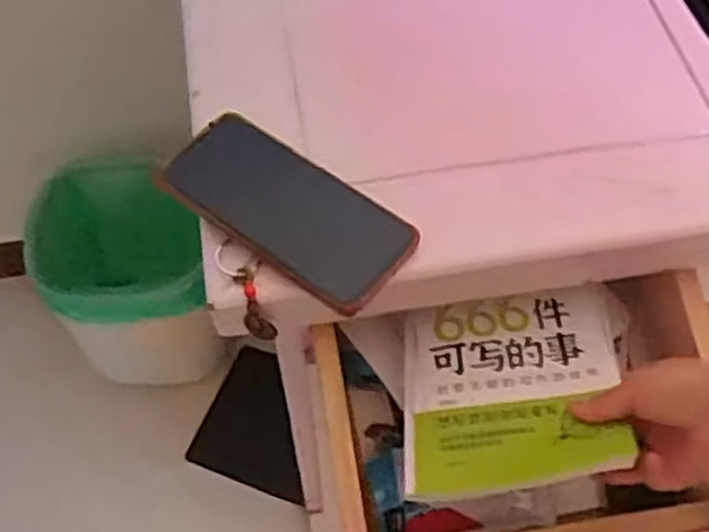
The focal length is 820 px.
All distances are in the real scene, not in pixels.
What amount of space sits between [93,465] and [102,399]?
0.386ft

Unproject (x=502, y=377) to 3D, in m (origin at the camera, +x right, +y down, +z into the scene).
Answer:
(0.102, 0.077, 0.568)

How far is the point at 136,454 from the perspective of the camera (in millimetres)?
1438

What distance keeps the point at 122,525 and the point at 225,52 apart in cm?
102.1

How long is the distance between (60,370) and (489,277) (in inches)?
44.07

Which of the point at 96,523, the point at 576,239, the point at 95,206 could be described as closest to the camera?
the point at 576,239

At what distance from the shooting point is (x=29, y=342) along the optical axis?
143.3 cm

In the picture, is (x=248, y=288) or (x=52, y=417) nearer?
(x=248, y=288)

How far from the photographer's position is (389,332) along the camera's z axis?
2.000 ft

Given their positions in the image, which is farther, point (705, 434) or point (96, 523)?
point (96, 523)

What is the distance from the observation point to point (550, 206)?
20.98 inches

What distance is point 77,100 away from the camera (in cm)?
127.5

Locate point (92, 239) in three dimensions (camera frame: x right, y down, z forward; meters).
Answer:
(-0.362, -0.037, 1.123)

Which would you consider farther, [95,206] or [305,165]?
[95,206]

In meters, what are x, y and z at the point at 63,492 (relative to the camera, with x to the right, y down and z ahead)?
(-0.499, 0.389, 1.387)

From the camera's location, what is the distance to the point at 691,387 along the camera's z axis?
0.478 metres

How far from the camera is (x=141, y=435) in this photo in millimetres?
1451

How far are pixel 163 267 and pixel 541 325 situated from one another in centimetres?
67.8

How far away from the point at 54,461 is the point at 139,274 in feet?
1.606

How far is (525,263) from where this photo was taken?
1.711 feet

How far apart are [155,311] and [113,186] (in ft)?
0.739

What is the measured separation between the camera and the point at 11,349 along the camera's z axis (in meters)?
1.421

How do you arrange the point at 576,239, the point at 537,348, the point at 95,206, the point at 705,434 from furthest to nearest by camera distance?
the point at 95,206
the point at 537,348
the point at 576,239
the point at 705,434
